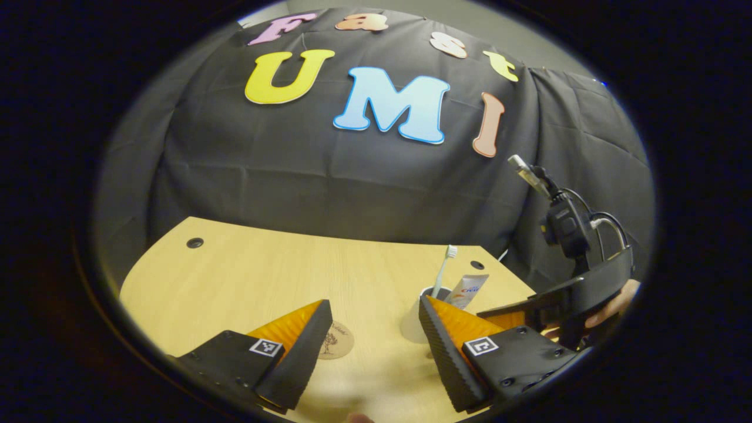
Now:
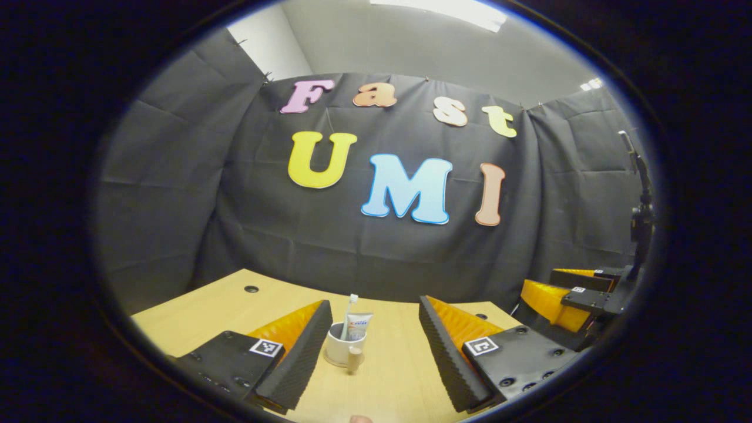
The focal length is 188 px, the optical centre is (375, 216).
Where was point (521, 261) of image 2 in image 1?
[514, 204]
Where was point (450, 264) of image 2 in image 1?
[440, 195]
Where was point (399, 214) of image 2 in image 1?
[383, 127]
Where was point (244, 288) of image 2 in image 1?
[188, 242]
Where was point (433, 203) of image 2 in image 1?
[426, 120]
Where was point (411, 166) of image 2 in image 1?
[400, 81]
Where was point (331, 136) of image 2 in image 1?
[303, 53]
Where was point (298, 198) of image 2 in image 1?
[253, 118]
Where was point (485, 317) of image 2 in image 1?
[480, 265]
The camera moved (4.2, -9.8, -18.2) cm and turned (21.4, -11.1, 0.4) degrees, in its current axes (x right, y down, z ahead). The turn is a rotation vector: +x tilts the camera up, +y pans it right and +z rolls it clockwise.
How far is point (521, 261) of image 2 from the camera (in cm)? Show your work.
Match in image 1: (514, 204)
Lens distortion: too large to triangulate
Depth by eye ≈ 80.9 cm
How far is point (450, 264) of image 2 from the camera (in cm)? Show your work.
Match in image 1: (440, 195)
Lens distortion: too large to triangulate
Depth by eye ≈ 85.4 cm
